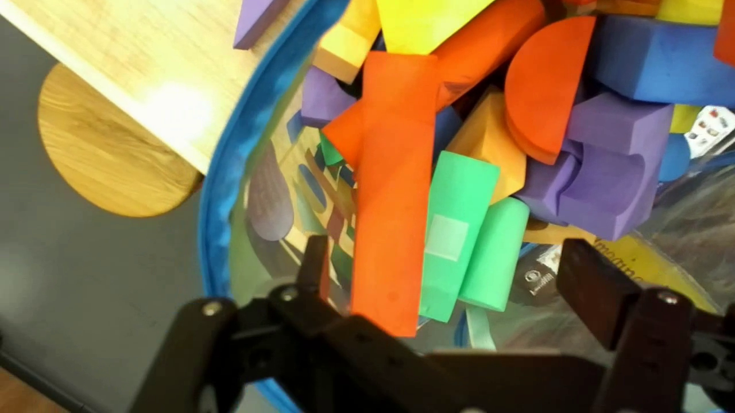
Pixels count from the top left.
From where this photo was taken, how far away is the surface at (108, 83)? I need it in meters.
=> 0.444 m.
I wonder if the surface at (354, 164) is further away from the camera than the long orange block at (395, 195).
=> Yes.
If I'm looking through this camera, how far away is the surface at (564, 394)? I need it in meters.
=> 0.083 m.
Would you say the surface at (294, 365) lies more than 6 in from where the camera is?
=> No.
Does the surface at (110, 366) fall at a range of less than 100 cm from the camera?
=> No.
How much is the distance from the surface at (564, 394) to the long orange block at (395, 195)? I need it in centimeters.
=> 14.7 cm.
